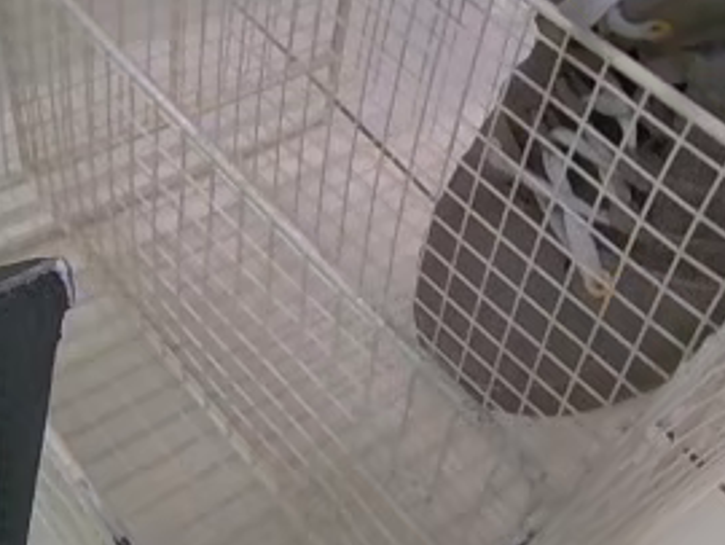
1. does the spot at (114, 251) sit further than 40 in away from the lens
no
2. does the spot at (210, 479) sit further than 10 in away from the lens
yes
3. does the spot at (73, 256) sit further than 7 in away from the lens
yes
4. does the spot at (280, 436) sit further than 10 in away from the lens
yes
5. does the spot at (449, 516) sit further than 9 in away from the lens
yes
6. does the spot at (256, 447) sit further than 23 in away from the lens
no
